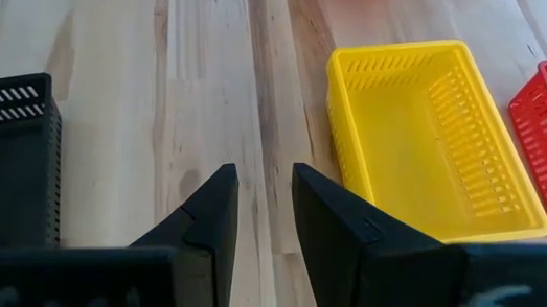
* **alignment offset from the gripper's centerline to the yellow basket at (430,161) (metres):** right by 0.165, down by 0.085
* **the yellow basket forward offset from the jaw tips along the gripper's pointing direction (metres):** 0.175
